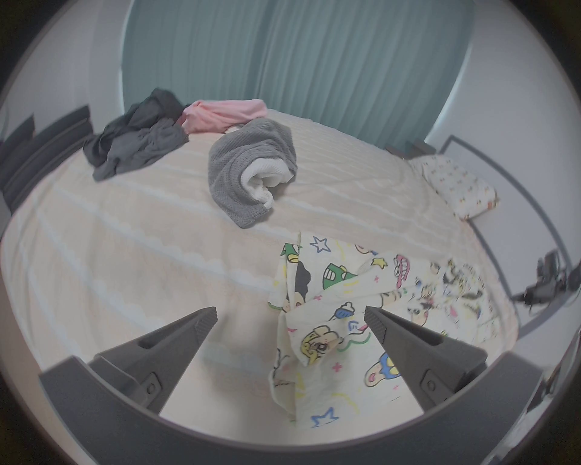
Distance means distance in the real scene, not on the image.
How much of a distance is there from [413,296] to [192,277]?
0.867 ft

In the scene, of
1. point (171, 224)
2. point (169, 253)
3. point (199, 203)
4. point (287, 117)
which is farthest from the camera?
point (287, 117)

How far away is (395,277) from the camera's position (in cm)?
17.4

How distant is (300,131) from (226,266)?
0.705m

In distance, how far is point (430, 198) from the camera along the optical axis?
57.4cm

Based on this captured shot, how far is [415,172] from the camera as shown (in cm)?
85.3

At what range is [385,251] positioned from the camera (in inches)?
9.50

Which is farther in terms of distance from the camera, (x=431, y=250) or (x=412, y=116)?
(x=412, y=116)

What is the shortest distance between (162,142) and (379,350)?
50.9 centimetres

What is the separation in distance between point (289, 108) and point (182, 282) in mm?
1513

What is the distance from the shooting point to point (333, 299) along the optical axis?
14.2 centimetres

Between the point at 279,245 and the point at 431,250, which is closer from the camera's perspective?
the point at 279,245

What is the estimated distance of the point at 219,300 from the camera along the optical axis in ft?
0.439

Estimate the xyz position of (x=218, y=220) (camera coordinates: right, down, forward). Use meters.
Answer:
(-0.094, -0.015, 0.197)

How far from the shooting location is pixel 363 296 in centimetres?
14.6

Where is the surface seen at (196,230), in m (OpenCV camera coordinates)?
(-0.115, -0.002, 0.177)

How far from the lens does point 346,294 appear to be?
145 millimetres

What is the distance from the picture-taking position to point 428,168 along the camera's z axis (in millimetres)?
831

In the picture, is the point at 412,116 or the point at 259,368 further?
the point at 412,116

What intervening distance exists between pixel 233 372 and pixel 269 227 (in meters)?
0.169

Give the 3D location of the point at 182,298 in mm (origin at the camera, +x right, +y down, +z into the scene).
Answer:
(-100, 63, 123)

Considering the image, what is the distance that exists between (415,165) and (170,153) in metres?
1.419

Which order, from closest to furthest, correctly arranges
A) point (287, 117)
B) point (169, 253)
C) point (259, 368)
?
point (259, 368) < point (169, 253) < point (287, 117)
